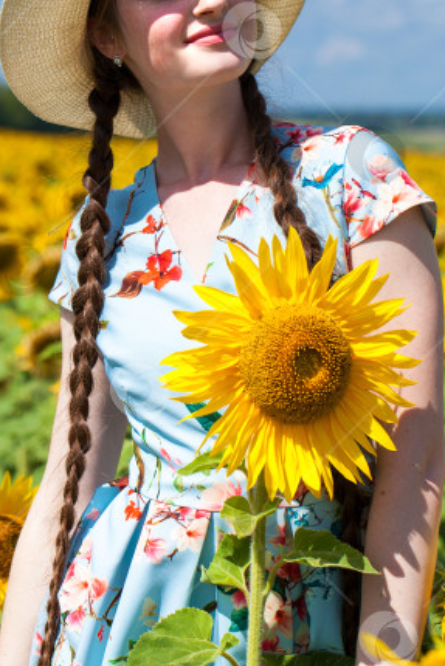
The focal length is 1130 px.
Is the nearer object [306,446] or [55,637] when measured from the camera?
[306,446]

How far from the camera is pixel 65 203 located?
186 inches

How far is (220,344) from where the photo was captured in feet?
4.55

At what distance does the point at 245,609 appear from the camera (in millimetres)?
1669

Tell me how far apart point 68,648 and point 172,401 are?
44 cm

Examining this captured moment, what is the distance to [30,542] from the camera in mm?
2019

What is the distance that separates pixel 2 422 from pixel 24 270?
87 centimetres

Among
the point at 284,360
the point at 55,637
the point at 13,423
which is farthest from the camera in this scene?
the point at 13,423

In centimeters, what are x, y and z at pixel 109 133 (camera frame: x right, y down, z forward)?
(-21, -37, 209)

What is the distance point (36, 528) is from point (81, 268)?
47 cm

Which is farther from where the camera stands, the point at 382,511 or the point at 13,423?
the point at 13,423

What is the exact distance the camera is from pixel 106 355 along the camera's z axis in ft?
6.22

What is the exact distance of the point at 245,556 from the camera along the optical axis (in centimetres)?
150

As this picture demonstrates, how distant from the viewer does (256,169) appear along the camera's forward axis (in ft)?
6.01

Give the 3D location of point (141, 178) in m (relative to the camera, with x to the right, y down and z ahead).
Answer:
(-0.15, -0.28, 2.05)

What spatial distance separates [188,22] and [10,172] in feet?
25.7

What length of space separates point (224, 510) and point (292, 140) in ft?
2.28

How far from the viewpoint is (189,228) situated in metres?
1.88

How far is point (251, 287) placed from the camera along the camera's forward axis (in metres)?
1.38

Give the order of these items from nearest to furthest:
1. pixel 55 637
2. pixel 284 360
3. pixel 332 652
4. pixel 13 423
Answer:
pixel 284 360 < pixel 332 652 < pixel 55 637 < pixel 13 423

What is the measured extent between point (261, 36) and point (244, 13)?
357mm

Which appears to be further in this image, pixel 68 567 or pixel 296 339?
pixel 68 567

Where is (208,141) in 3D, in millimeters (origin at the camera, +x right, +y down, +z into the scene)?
(-24, -325, 1901)
